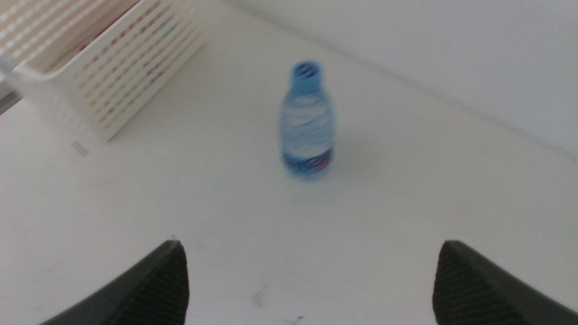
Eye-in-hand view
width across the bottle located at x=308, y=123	6.0 cm
